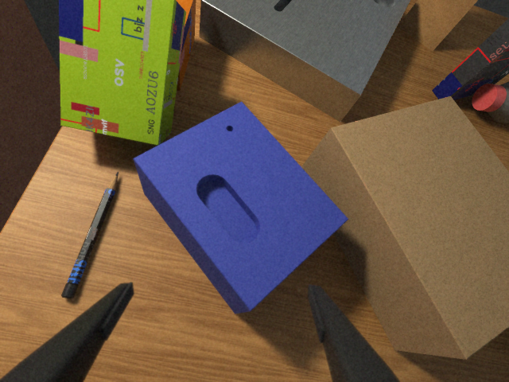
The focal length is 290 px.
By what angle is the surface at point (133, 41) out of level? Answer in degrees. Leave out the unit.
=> 48
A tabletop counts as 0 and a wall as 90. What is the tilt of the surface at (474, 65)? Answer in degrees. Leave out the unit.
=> 90
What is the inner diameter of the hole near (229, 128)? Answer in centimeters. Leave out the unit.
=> 0.5
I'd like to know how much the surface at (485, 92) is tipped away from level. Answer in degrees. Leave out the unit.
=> 90
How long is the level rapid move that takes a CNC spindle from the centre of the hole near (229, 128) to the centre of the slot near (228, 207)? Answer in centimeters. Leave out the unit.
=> 5.9
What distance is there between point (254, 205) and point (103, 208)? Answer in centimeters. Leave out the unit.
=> 11.3
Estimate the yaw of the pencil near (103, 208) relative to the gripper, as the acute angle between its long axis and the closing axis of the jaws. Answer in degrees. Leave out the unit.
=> 82
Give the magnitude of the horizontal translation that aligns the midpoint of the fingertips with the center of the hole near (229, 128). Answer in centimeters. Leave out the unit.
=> 11.4
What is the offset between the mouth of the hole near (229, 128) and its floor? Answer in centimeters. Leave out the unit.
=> 0.4
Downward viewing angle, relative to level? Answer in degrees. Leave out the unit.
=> 63
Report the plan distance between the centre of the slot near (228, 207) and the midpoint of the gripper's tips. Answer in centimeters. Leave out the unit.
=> 5.5
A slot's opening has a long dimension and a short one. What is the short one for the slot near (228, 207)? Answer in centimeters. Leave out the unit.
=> 2.1
